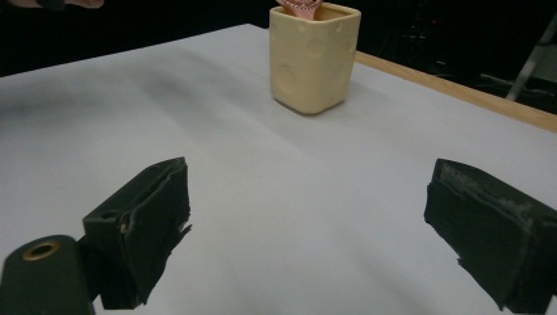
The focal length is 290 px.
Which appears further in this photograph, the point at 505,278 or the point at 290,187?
the point at 290,187

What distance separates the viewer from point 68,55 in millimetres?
560

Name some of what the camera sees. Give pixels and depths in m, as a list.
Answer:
- cup (314, 55): 0.296 m

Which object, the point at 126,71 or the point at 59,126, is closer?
the point at 59,126

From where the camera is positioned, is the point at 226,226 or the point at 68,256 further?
the point at 226,226

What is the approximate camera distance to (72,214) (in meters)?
0.231

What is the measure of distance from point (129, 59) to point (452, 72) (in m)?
1.783

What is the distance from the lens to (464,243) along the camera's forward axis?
2.91 inches

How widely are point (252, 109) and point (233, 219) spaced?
172 millimetres

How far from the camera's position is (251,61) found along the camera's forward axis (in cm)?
48.5

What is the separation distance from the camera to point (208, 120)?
34.2 centimetres

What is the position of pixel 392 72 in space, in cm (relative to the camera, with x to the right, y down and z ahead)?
(19.7, -14.6, 49.2)

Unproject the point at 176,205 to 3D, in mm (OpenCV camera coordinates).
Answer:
(-29, 14, 83)

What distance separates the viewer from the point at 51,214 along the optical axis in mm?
231

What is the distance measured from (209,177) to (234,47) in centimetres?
35.0

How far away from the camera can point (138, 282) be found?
0.213 feet

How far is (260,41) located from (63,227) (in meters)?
0.464

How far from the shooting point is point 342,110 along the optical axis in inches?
14.11
